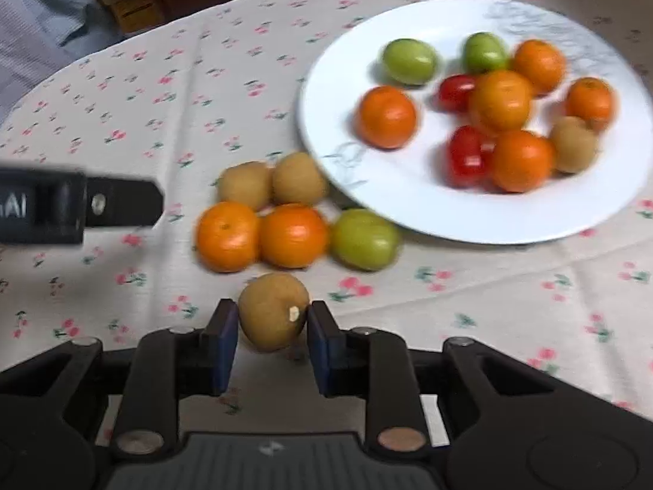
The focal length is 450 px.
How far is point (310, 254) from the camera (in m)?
0.19
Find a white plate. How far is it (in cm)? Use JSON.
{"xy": [593, 204], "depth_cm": 15.8}
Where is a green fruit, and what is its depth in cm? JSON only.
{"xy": [364, 238], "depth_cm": 18.0}
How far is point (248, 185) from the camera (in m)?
0.22
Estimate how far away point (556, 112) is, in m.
0.20
